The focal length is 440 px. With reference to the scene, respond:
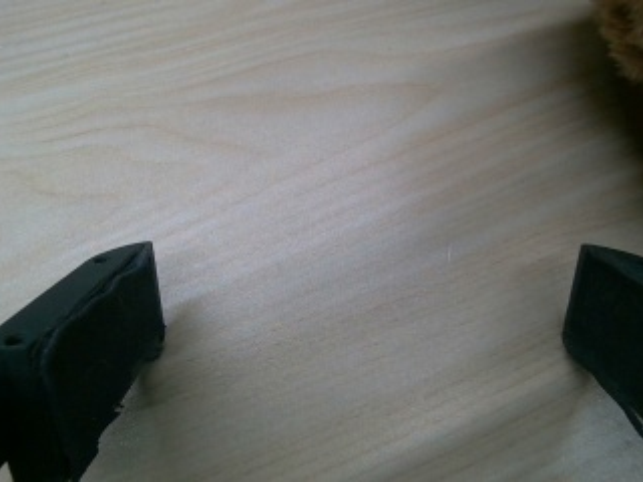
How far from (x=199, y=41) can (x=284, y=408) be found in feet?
0.38

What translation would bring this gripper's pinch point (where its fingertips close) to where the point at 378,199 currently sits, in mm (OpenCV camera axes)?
(5, -18, 0)

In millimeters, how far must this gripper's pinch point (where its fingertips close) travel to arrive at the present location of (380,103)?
51

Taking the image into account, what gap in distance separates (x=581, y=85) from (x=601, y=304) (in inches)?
3.28

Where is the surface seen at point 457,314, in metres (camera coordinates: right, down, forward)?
(0.031, 0.017, 0.100)

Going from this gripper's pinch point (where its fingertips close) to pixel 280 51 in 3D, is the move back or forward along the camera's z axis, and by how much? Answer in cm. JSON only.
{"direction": "forward", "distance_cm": 2.5}

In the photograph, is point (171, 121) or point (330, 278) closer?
point (330, 278)

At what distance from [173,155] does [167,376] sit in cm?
6.0

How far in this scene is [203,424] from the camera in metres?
0.09

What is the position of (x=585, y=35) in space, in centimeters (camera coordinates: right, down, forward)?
(8.6, -6.7, 14.1)

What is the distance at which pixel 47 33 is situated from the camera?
0.472ft

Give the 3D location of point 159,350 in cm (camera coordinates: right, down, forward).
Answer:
(-3.5, 2.4, 9.5)

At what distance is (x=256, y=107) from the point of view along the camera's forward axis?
12.8 cm

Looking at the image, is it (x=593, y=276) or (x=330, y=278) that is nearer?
(x=593, y=276)

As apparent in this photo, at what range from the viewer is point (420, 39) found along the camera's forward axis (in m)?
0.14

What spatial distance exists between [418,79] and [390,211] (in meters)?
0.05

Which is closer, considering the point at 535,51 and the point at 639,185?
the point at 639,185

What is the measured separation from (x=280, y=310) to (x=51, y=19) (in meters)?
0.13

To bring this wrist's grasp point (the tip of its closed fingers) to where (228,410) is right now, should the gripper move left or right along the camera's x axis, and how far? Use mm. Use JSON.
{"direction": "left", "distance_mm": 30}

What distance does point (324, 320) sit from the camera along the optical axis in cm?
9.9

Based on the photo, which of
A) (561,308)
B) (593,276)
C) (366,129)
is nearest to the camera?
(593,276)

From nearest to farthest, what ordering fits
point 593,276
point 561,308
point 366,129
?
point 593,276 < point 561,308 < point 366,129

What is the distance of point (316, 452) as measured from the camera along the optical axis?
3.43 inches

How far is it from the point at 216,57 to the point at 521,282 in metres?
0.11

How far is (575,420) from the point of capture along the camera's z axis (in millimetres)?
89

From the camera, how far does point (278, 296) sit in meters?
0.10

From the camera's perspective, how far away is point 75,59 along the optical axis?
13.8 cm
